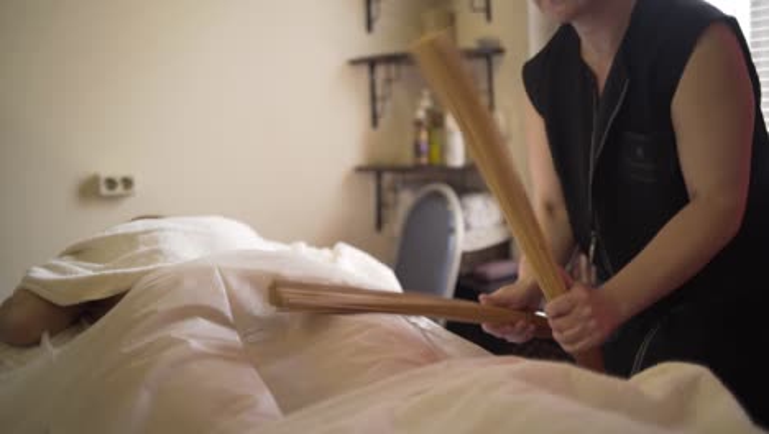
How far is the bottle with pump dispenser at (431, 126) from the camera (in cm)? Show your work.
Edge pixels: (428, 89), (426, 163)
Real span ≈ 30.2 cm
Span in pixels = sqrt((428 - 426)^2 + (163 - 89)^2) = 74 px
Focal length ≈ 600 px
Distance = focal length * real span / span in pixels = 600 * 30.2 / 74 = 244.9 cm
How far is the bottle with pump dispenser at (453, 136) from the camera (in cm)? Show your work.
Edge pixels: (450, 112), (450, 166)
Real span ≈ 21.1 cm
Span in pixels = 166 - 112 = 54 px
Distance = focal length * real span / span in pixels = 600 * 21.1 / 54 = 234.4 cm
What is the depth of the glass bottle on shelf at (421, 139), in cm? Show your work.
Edge pixels: (421, 108), (421, 164)
Real span ≈ 22.7 cm
Span in pixels = 164 - 108 = 56 px
Distance = focal length * real span / span in pixels = 600 * 22.7 / 56 = 243.2 cm
